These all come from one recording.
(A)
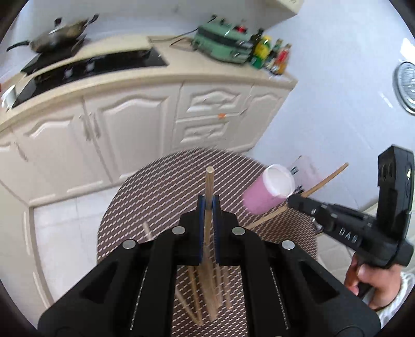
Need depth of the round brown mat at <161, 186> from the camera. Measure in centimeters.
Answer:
35.9 centimetres.
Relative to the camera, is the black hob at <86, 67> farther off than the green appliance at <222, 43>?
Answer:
No.
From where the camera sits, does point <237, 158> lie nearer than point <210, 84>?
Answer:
Yes.
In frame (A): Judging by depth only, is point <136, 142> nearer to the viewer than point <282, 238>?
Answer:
No.
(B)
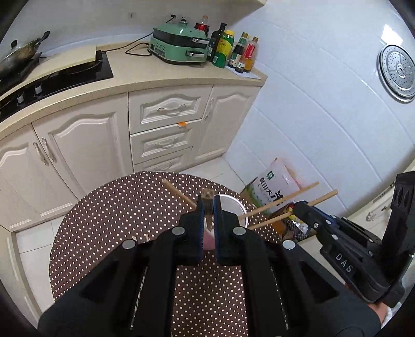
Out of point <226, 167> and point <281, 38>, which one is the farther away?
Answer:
Point <226, 167>.
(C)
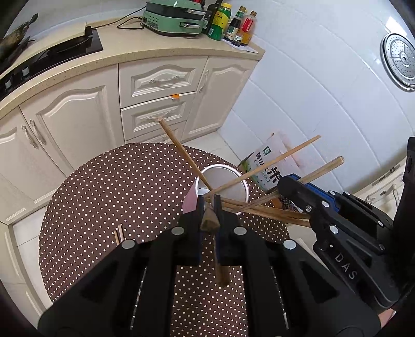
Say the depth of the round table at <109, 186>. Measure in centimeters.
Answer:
26.6 centimetres.
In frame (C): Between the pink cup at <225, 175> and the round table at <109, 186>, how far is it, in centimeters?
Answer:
22.1 centimetres.
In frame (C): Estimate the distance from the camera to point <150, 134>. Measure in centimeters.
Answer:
87.6 centimetres.
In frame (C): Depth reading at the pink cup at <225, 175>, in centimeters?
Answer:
24.9 centimetres.
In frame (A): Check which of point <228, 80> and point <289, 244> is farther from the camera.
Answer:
Point <228, 80>.
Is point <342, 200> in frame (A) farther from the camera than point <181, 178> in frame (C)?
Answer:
Yes.
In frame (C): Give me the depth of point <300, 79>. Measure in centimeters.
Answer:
70.1 centimetres.
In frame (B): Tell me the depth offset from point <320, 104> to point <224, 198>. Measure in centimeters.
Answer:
-40.9 centimetres.
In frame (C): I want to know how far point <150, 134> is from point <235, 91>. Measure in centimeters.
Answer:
62.5 centimetres.
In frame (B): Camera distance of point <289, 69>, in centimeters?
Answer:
74.2 centimetres.
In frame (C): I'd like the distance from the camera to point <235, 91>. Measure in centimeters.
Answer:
102.5 centimetres.
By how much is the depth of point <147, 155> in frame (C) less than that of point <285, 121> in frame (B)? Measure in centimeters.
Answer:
56.1 centimetres.
